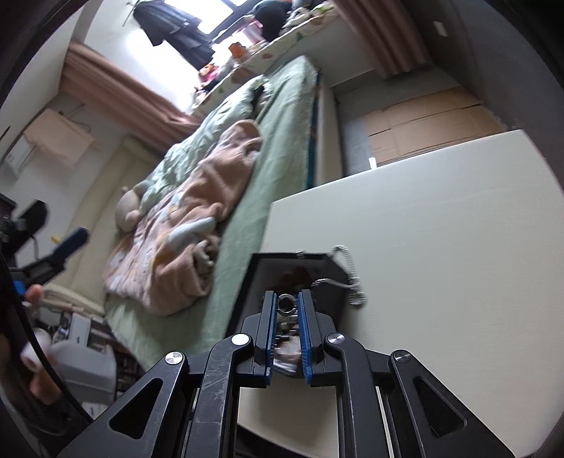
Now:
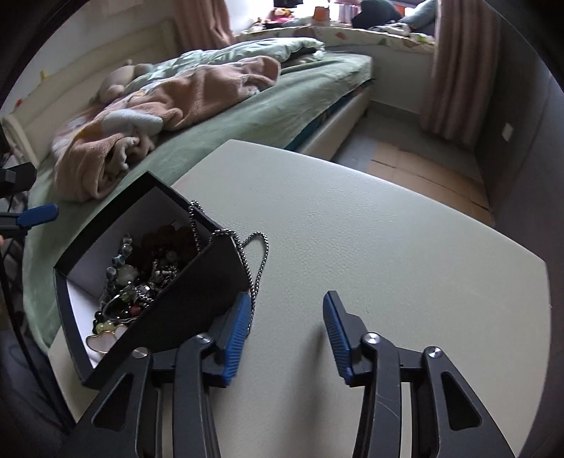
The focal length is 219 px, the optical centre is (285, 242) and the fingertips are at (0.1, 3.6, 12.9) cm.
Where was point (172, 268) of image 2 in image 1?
[309, 290]
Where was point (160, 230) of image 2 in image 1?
[282, 280]
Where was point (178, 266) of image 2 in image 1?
[309, 288]
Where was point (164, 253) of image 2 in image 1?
[295, 288]
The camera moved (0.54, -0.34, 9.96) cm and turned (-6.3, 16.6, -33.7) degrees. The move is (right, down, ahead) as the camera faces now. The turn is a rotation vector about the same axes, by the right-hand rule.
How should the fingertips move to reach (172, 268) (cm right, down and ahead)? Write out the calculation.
In image 1: (309, 290)
Lens distortion: too large to triangulate
Depth ≈ 13.9 cm
Right of the camera ≈ -7.9 cm
Down from the camera ≈ 1.9 cm
Offset = (right, down, depth) − fingertips = (-7.9, 1.9, 13.9) − (0.1, 3.6, 12.9) = (-8.0, -1.7, 1.0) cm
Between the fingers? no
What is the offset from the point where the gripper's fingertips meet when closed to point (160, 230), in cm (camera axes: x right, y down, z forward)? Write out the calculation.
In image 1: (282, 280)
Lens distortion: too large to triangulate
Depth ≈ 15.6 cm
Right of the camera ≈ -10.1 cm
Down from the camera ≈ -1.0 cm
Offset = (right, down, depth) − fingertips = (-10.1, -1.0, 15.6) − (0.1, 3.6, 12.9) = (-10.2, -4.6, 2.7) cm
Between the fingers? no
